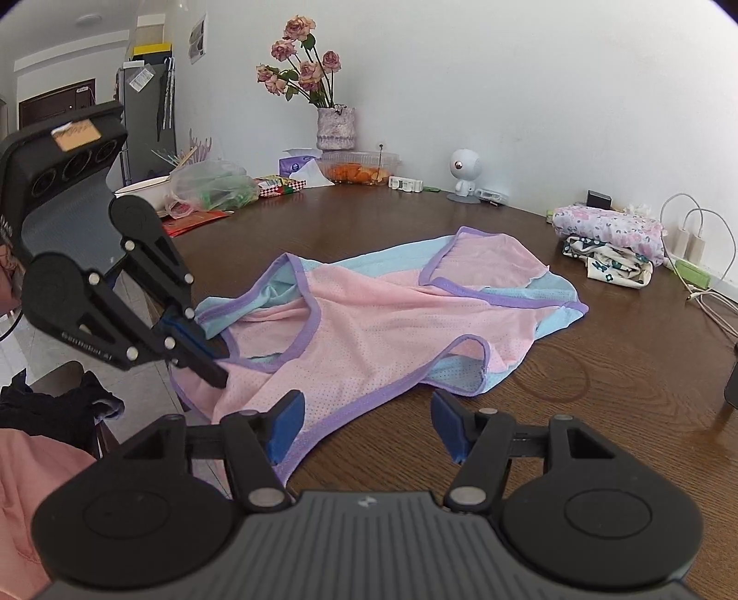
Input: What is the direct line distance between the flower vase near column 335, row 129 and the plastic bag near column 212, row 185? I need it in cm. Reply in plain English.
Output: The real-world distance between the flower vase near column 335, row 129 and the plastic bag near column 212, row 185 is approximately 50.4 centimeters.
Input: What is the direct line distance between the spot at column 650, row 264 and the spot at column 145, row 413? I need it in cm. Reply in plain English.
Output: The real-world distance between the spot at column 650, row 264 and the spot at column 145, row 413 is approximately 140.1 centimeters.
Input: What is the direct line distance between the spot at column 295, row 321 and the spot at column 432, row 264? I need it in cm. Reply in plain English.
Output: The real-world distance between the spot at column 295, row 321 and the spot at column 432, row 264 is approximately 20.0 centimeters.
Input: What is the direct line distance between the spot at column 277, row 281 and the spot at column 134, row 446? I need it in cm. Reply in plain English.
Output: The real-world distance between the spot at column 277, row 281 and the spot at column 134, row 446 is approximately 30.1 centimeters.
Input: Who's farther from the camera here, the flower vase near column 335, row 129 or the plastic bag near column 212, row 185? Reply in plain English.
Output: Between the flower vase near column 335, row 129 and the plastic bag near column 212, row 185, the object deeper in the scene is the flower vase.
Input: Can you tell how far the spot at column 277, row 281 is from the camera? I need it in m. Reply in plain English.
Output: The distance between the lens and the spot at column 277, row 281 is 0.359 meters.
